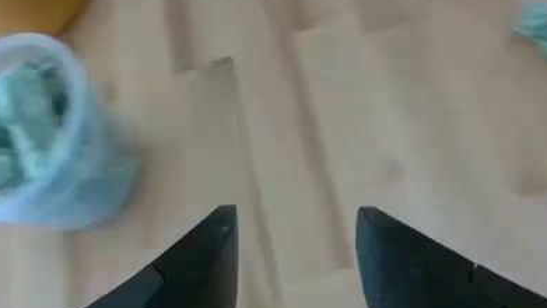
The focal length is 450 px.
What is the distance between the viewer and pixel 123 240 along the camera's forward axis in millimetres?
278

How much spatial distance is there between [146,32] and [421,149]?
0.707 ft

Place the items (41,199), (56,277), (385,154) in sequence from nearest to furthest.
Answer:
(41,199), (385,154), (56,277)

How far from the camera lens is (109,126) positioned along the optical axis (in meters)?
0.25

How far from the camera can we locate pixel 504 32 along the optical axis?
264 millimetres

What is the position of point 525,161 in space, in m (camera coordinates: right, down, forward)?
(0.129, 0.004, 0.236)

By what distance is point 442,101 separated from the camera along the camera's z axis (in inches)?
10.18

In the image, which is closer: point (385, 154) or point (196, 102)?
point (385, 154)

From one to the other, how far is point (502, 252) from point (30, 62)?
0.26m

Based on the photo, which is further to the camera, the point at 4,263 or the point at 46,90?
the point at 4,263

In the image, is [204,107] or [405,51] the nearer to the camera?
[405,51]

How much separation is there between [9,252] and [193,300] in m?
0.29

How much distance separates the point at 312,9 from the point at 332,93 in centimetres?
6.6

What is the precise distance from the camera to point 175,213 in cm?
27.6

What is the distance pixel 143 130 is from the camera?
0.998ft

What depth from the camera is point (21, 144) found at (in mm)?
219

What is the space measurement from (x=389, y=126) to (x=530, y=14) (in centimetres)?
10.1

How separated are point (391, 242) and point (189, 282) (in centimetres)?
3.9

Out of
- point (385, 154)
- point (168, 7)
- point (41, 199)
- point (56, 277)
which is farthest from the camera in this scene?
point (168, 7)

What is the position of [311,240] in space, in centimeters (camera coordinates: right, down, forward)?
(2.0, 4.7, 25.0)

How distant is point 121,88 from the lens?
0.32 metres

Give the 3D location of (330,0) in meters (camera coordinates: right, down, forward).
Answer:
(0.038, -0.103, 0.303)

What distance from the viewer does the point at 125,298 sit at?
0.204ft
